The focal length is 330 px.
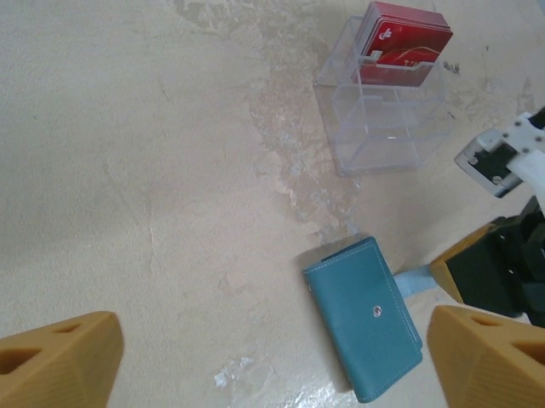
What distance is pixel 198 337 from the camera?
0.22 metres

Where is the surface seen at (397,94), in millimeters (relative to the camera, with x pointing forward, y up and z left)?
(362, 118, -141)

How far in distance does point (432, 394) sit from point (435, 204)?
0.585 feet

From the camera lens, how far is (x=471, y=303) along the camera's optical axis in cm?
24.7

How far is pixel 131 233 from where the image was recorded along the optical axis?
0.727ft

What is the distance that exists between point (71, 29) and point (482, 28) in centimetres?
52.6

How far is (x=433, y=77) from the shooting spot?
39.8 centimetres

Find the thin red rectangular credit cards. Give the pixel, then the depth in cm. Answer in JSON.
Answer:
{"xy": [402, 41], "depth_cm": 27.7}

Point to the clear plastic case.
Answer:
(383, 119)

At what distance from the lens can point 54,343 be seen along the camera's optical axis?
0.07 m

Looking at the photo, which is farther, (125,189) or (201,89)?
(201,89)

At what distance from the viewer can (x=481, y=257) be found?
232mm

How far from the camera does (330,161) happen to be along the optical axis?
0.30 m

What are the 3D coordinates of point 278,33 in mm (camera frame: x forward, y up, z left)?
(318, 162, -9)

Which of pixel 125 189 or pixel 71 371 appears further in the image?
pixel 125 189

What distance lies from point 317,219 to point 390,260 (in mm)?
82

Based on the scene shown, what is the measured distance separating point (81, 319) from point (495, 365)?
3.83 inches

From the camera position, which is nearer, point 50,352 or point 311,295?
point 50,352

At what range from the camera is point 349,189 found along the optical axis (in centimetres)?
30.4
